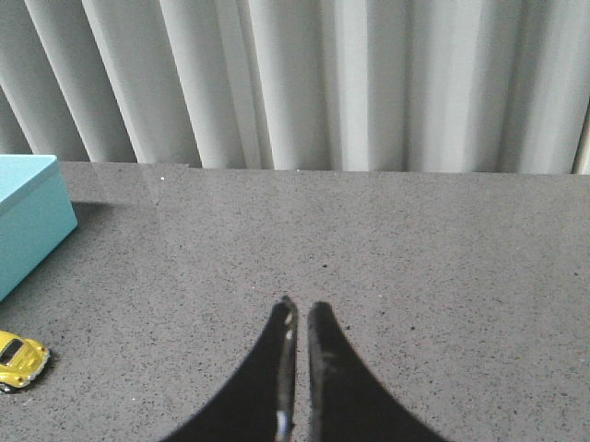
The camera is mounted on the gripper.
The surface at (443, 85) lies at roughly 0.587 meters from the camera.
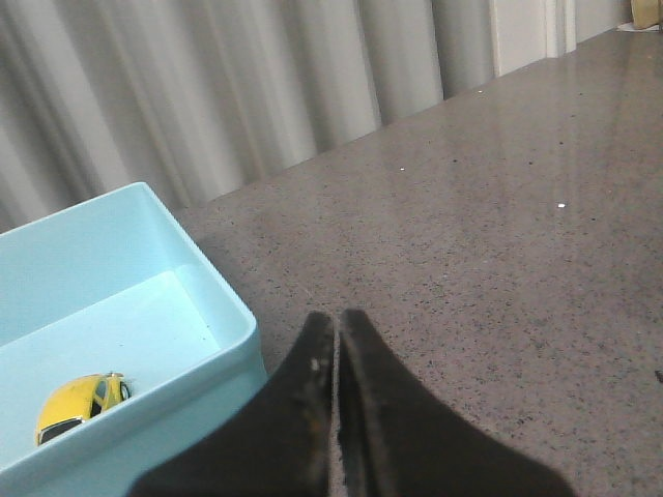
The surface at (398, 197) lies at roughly 0.583 meters from the camera.
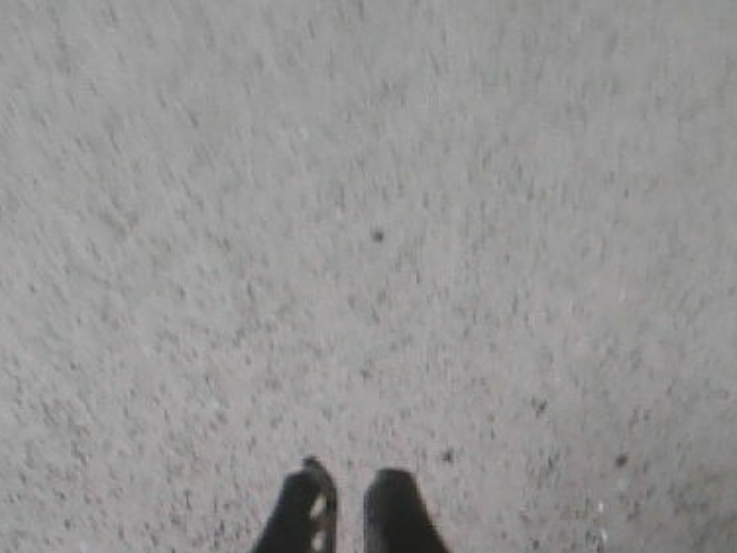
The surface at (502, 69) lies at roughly 0.412 meters from the camera.
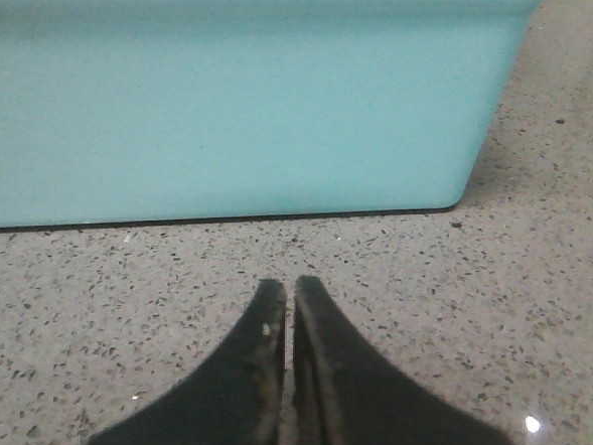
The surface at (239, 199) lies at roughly 0.207 meters from the camera.
